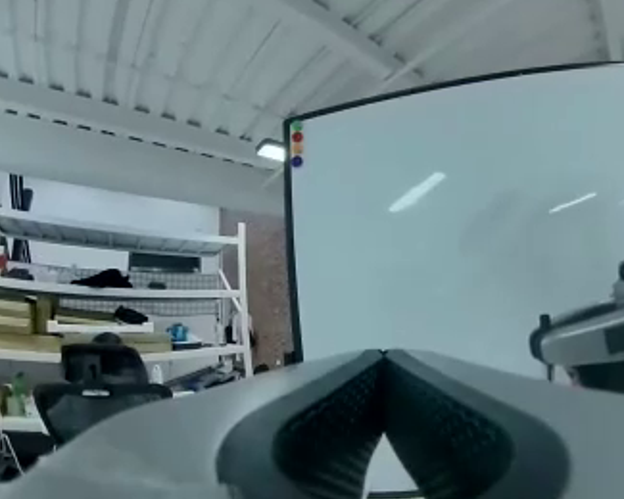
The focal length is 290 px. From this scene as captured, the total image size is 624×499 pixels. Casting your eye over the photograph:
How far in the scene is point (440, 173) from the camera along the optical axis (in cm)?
55.1

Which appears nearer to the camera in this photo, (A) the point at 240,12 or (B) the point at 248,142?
(A) the point at 240,12

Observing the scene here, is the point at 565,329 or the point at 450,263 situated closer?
the point at 565,329

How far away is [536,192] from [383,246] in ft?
1.11

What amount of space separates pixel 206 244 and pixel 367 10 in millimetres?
2079

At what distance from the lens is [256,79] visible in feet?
6.34

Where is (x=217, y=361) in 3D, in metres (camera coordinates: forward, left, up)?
(2.730, 0.893, -1.054)

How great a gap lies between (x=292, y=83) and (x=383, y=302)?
198.2 centimetres

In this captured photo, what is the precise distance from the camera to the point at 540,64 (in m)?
1.62

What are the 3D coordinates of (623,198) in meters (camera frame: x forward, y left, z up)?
(0.385, -0.634, 0.082)

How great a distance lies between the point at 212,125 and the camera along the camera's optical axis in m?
2.46

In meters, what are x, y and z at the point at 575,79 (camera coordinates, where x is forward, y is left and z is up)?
(0.443, -0.622, 0.399)

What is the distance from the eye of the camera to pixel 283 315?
5283 millimetres

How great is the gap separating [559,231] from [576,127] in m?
0.26

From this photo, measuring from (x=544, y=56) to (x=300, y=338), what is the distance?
105.27 inches

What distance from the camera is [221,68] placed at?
1802 millimetres

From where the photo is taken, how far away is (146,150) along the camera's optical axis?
2.61m

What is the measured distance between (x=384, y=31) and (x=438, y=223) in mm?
1675

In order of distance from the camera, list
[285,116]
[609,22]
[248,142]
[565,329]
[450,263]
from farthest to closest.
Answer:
[248,142] → [285,116] → [609,22] → [450,263] → [565,329]

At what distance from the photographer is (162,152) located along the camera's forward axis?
269.0cm

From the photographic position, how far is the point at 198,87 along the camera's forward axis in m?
1.98

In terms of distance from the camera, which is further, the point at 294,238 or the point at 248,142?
the point at 248,142

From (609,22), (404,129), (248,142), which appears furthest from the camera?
(248,142)
